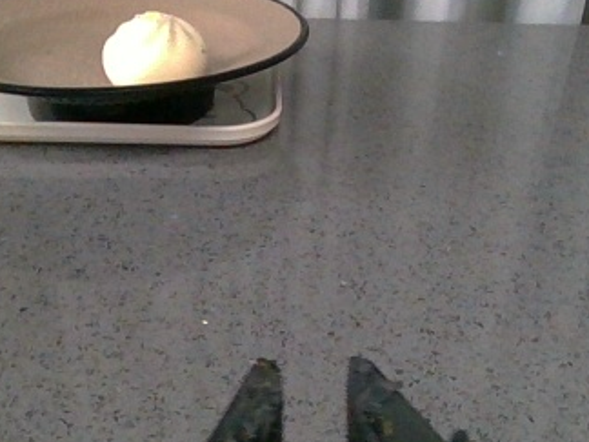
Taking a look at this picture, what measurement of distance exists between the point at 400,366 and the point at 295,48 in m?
0.204

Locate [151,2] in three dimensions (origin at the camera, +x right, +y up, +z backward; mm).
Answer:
(-102, 156, -509)

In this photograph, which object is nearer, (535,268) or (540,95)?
(535,268)

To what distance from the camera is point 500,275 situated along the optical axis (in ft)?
1.002

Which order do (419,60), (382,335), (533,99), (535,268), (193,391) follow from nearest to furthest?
(193,391)
(382,335)
(535,268)
(533,99)
(419,60)

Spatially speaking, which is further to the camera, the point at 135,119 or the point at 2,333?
the point at 135,119

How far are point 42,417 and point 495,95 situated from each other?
0.372 metres

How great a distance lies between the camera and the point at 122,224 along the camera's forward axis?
0.327m

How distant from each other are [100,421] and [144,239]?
0.108 metres

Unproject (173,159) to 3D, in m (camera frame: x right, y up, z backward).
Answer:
(-0.065, 0.033, -0.386)

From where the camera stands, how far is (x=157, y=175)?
36.9cm

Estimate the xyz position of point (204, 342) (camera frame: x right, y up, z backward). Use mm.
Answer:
(-32, -44, -258)

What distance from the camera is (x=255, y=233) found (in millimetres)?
324

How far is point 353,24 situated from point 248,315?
1.345 feet

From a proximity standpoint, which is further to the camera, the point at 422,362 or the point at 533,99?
the point at 533,99

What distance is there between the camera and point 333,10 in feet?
2.107

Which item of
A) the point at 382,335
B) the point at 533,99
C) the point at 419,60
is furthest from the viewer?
the point at 419,60

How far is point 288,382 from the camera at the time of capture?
24.3 centimetres

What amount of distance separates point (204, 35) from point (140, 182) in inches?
6.11

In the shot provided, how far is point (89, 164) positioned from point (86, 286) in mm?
111

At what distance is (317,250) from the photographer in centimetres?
31.6

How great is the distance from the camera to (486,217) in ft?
1.141

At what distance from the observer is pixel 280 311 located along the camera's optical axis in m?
0.276
